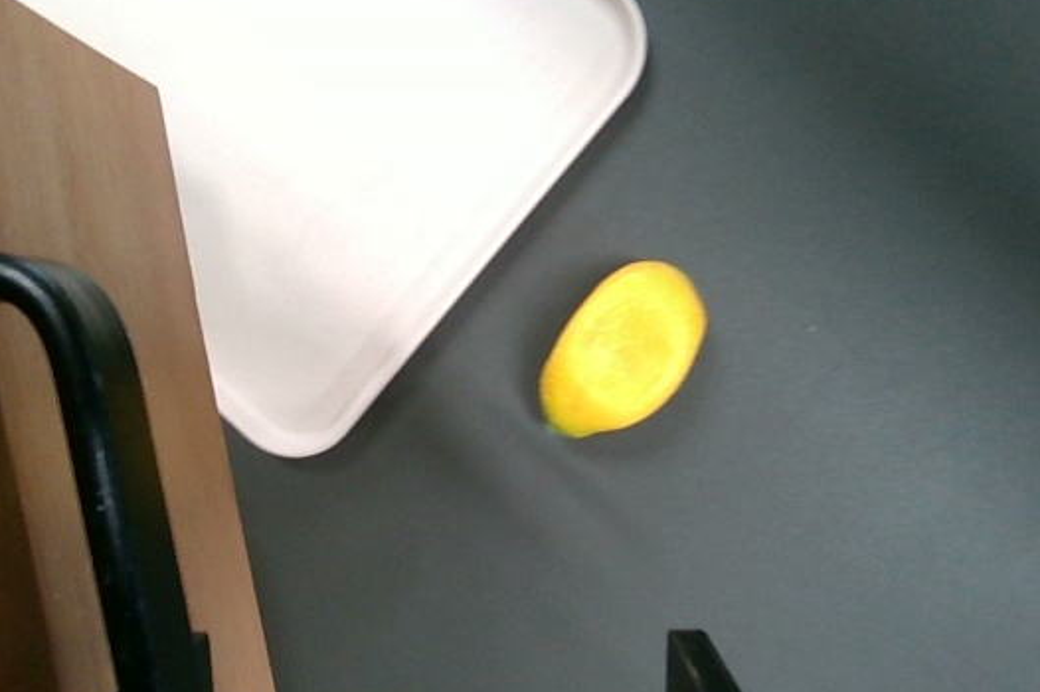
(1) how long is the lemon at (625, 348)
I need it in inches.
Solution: 3.4
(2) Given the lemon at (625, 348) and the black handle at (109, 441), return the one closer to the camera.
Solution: black handle
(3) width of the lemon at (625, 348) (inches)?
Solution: 2.2
